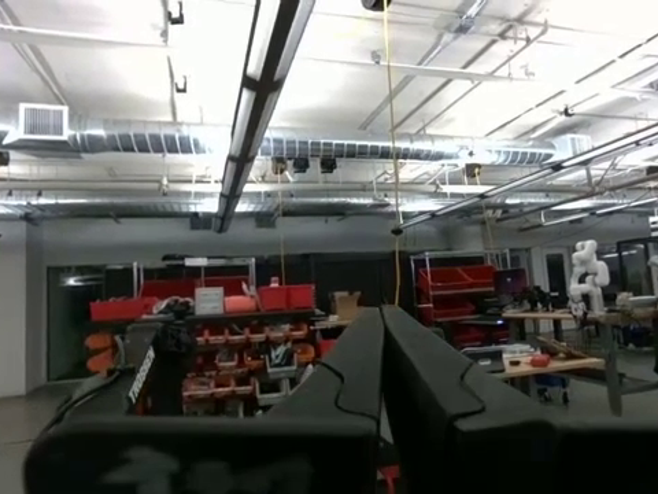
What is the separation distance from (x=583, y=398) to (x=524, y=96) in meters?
2.730

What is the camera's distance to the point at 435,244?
5366 millimetres

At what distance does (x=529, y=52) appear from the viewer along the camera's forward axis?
3.264 m

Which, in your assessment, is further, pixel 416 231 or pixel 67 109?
pixel 416 231

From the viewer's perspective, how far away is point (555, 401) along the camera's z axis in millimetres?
4001

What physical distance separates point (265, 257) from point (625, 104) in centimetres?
399.2

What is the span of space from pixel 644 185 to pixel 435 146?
2.817m

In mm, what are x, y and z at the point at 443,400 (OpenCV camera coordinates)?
(16, 22, 62)

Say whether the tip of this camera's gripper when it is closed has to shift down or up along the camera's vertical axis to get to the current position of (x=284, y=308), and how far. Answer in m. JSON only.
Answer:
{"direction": "down", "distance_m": 0.306}

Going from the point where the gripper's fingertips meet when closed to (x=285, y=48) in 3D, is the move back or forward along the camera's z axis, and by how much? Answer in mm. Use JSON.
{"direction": "forward", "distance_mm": 1713}

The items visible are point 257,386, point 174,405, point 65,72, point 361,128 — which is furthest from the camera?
point 361,128

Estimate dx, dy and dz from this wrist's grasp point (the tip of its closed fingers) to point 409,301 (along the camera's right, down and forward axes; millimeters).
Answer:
(934, 620, 5108)

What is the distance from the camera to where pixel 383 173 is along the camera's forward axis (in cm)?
517.1

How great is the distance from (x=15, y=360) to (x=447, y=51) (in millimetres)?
5682

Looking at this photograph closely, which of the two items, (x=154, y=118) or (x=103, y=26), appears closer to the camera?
(x=103, y=26)

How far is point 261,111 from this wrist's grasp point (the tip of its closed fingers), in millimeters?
2398

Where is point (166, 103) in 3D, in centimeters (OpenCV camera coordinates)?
(-133.3, -117.5, 364.6)

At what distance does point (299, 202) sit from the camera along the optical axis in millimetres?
5181

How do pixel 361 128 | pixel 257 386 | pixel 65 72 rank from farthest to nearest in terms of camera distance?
pixel 361 128 → pixel 65 72 → pixel 257 386

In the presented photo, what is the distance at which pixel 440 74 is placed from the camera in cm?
323.5

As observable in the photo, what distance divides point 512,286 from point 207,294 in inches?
148.37

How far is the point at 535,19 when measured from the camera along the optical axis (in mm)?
2929

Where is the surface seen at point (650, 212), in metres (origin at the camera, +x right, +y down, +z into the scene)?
(3.903, -0.424, 5.281)

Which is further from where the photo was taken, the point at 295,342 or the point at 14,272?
the point at 14,272

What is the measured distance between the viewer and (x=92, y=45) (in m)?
2.681

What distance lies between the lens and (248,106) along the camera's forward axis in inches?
92.01

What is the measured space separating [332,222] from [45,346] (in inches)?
149.77
